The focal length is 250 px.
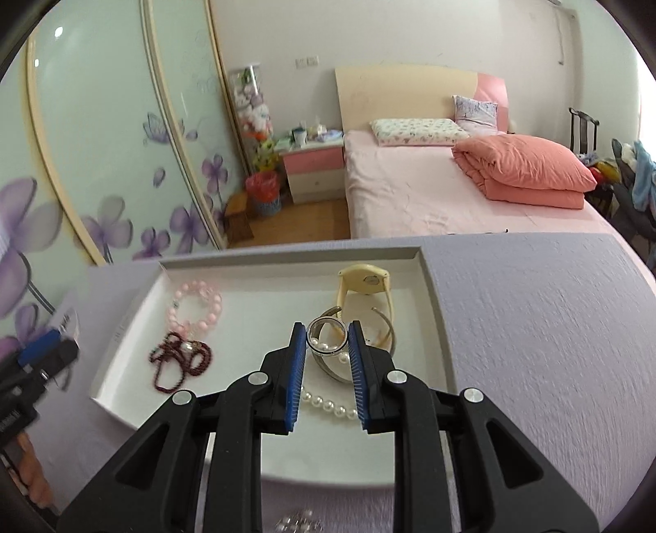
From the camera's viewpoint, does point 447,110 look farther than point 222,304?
Yes

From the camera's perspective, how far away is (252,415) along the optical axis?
0.063 m

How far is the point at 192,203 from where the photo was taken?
1.332 m

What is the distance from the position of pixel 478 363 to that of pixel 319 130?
190.8 centimetres

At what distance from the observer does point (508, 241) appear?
27.8 cm

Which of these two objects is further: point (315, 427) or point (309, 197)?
point (309, 197)

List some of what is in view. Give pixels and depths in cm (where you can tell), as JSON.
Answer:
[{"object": "cream plastic watch", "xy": [366, 282], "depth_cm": 22.6}, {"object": "broad metal cuff bangle", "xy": [393, 340]}, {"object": "lilac cloth", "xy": [532, 328], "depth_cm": 18.1}, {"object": "tray", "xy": [434, 294], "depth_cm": 19.9}, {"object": "white pearl bracelet", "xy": [328, 404]}]

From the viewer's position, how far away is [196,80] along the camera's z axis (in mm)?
1178

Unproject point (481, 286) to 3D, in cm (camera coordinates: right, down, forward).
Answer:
(16.4, 2.1, 23.3)

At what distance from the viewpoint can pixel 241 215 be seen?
1.593 m

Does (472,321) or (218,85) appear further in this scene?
(218,85)

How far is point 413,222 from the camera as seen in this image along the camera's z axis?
84.4 centimetres

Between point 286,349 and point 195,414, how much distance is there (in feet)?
0.148

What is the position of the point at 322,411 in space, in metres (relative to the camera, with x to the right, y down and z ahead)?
(-0.004, 0.109, 0.168)

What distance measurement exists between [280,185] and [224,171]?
49.5cm

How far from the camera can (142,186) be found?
2.991 feet

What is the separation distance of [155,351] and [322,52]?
6.938ft

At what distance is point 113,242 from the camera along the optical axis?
0.741 meters
